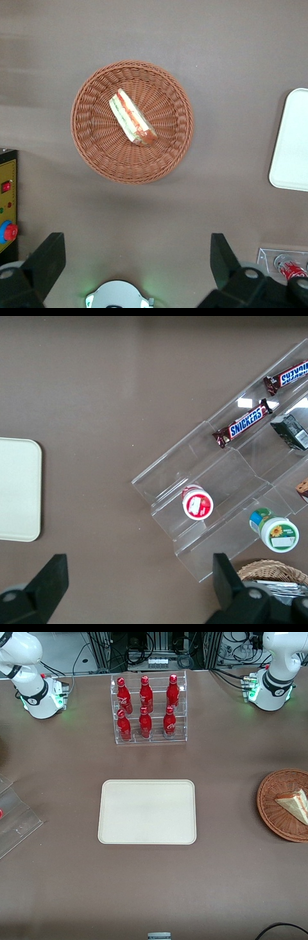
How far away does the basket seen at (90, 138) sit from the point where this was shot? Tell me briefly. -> Approximately 63.7 centimeters.
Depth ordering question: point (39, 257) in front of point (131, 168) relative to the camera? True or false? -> True
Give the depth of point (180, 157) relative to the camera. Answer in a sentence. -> It's 60.8 centimeters away.
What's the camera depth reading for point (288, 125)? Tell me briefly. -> Roughly 64.3 centimeters from the viewpoint.
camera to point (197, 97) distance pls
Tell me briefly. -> Close to 63.7 centimeters.
